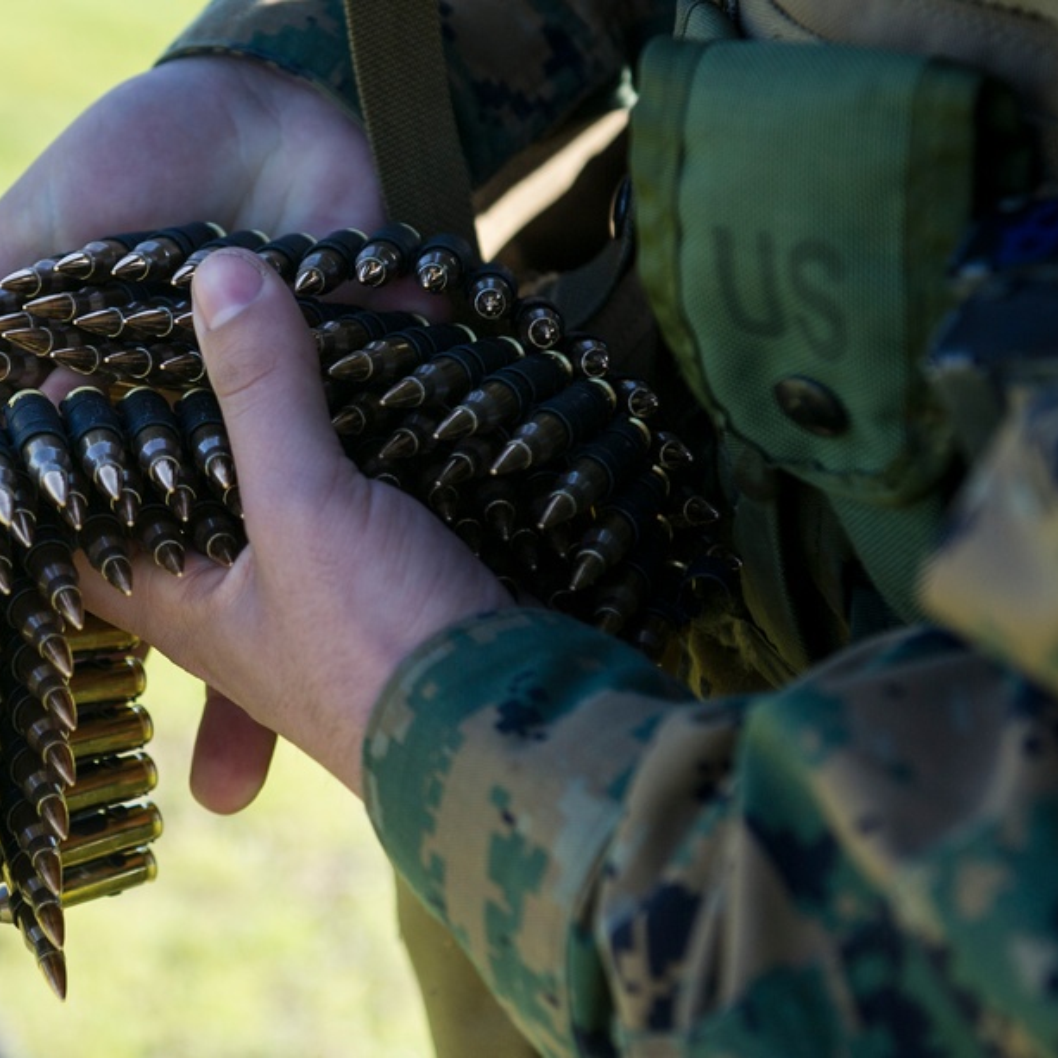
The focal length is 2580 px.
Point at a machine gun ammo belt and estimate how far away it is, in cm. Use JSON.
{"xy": [170, 494], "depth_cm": 71.3}
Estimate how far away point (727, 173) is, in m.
0.636
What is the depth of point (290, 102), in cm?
87.9
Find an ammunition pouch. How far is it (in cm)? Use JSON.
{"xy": [818, 268], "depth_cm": 62.3}
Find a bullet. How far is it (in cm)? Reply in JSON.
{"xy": [399, 352], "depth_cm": 74.6}
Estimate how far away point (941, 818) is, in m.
0.540
